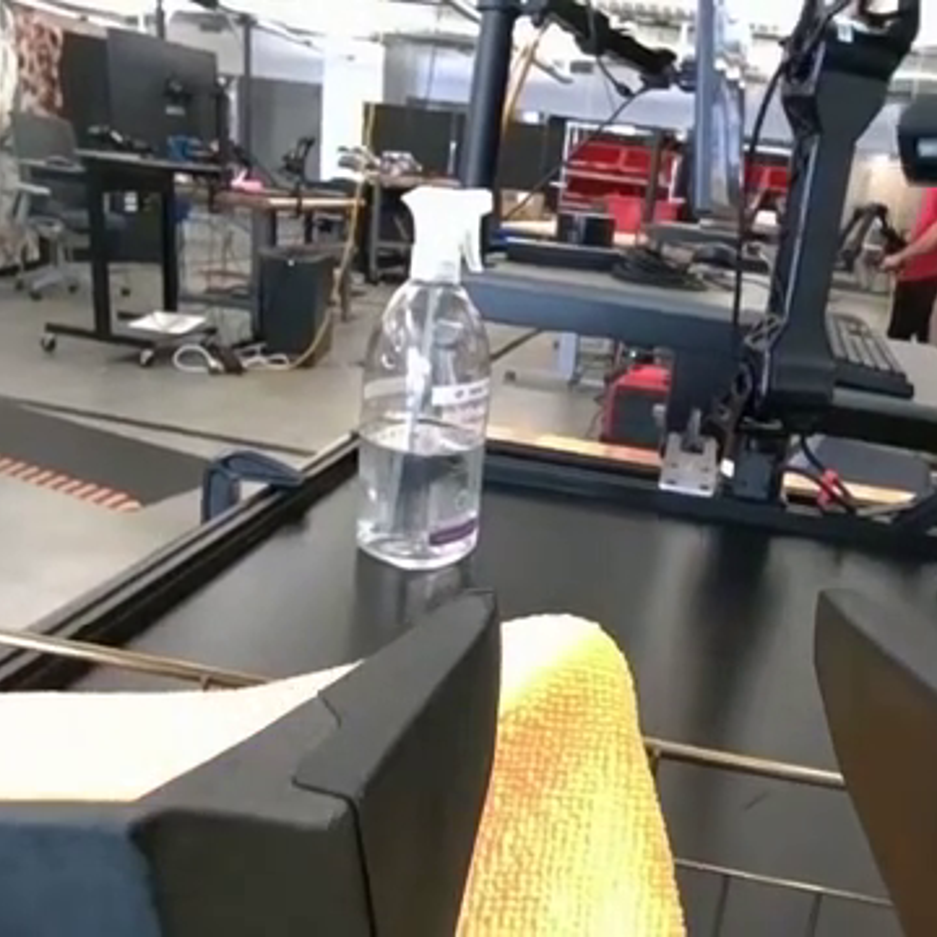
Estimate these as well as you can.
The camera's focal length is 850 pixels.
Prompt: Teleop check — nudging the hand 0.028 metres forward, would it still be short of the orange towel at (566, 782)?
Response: No.

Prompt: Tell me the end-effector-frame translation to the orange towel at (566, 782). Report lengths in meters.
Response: 0.013 metres to the left, 0.040 metres down, 0.017 metres forward.

